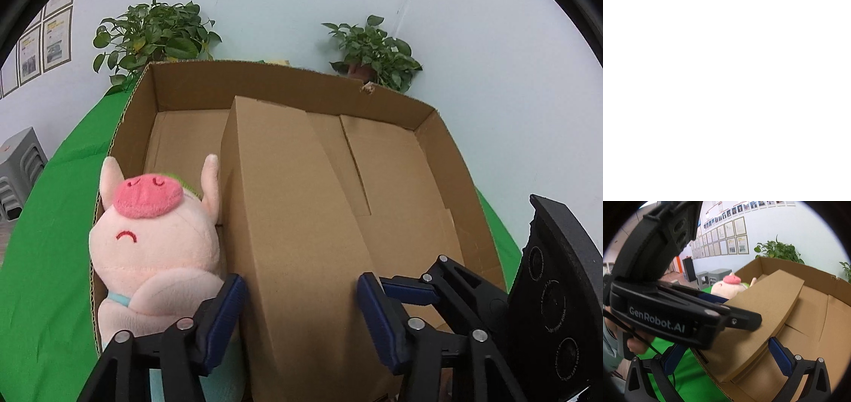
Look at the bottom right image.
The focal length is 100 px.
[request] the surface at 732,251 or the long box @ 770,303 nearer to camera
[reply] The long box @ 770,303.
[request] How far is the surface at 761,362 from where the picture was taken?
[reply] 14.3 cm.
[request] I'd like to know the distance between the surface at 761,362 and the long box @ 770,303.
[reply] 10.4 cm.
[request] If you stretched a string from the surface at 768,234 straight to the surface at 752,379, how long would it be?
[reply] 130.5 cm.
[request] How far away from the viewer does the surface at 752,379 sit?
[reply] 12.3 cm.
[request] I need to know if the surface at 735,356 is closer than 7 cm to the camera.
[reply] No.
